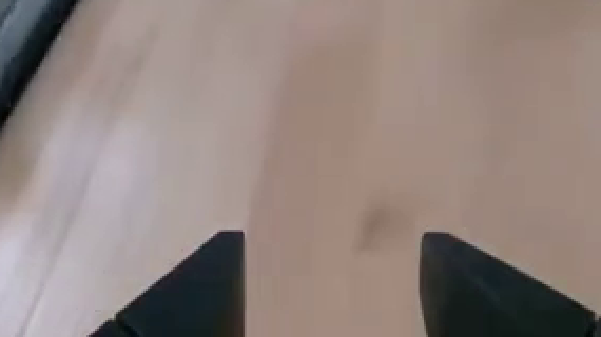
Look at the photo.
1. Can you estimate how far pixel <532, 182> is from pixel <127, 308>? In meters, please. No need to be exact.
approx. 0.19 m
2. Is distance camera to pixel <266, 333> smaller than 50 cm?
yes
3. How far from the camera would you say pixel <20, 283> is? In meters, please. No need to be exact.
approx. 0.30 m
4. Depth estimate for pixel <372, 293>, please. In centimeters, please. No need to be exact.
approx. 23 cm
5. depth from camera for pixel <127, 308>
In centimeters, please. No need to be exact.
approx. 8 cm
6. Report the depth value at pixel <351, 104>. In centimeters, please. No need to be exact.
approx. 30 cm
